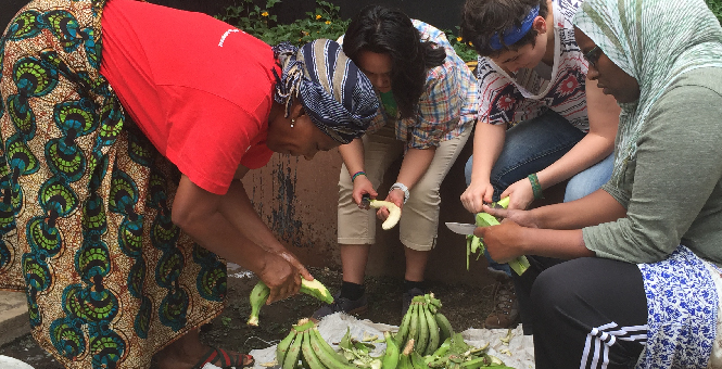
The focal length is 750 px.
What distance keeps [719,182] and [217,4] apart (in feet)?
16.2

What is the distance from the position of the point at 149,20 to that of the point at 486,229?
4.72 feet

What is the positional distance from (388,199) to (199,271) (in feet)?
3.69

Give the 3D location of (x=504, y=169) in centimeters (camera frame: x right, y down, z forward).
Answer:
(72, -7, 378)

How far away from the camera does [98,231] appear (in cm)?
282

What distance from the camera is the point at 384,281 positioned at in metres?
4.79

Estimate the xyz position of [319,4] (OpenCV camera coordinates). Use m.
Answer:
(-0.34, -1.48, 6.31)

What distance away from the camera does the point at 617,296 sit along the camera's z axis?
2362 mm

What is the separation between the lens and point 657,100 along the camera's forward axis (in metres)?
2.38

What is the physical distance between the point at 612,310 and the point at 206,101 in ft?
4.76

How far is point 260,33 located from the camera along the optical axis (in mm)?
6166

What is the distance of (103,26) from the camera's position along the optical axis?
2754 mm

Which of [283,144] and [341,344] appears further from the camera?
[341,344]

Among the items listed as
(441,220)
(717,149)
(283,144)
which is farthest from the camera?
(441,220)

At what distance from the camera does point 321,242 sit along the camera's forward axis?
4966mm

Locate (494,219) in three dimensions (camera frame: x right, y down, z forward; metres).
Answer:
(0.55, 0.14, 3.07)

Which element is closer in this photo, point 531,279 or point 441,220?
point 531,279

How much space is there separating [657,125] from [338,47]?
1.08m

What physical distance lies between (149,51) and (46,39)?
0.41 meters

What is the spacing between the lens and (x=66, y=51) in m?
2.72

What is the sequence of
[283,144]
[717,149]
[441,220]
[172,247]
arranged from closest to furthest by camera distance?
[717,149] < [283,144] < [172,247] < [441,220]

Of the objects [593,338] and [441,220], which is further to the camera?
[441,220]

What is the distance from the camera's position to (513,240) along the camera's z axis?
269cm
